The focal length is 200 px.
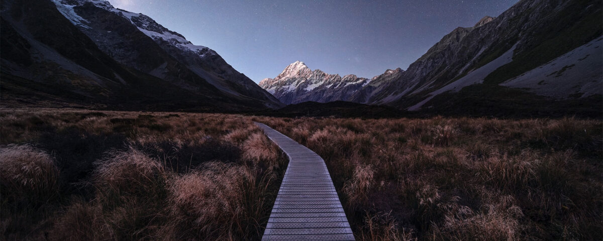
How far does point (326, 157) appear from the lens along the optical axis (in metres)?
6.55

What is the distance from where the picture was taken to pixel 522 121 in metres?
10.9

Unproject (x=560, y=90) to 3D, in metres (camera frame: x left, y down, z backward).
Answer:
(-45.66, -5.27, -34.59)

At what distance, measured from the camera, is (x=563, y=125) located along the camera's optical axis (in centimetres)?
672

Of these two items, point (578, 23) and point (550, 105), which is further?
point (578, 23)

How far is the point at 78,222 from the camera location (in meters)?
2.67

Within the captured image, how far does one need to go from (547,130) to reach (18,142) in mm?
18018

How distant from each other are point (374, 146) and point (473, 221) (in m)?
5.03

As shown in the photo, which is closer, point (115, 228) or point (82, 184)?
point (115, 228)

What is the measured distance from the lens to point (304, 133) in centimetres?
1019

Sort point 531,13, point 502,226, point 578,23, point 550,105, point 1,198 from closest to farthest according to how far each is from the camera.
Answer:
point 502,226 → point 1,198 → point 550,105 → point 578,23 → point 531,13

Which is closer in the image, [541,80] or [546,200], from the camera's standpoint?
[546,200]

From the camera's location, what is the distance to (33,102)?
39.4 meters

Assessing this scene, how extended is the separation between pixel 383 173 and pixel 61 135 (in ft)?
35.0

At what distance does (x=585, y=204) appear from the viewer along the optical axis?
3094 millimetres

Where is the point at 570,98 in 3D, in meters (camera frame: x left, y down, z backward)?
(-42.97, -3.49, -31.34)

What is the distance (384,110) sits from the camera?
4925 cm

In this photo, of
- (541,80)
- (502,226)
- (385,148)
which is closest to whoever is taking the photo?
(502,226)

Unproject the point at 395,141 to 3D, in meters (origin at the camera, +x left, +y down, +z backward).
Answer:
(-4.14, 0.92, -8.62)

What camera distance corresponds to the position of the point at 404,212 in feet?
10.8

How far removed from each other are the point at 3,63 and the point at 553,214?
358 ft

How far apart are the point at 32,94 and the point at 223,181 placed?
73.1 meters

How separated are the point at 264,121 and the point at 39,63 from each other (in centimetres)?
10039
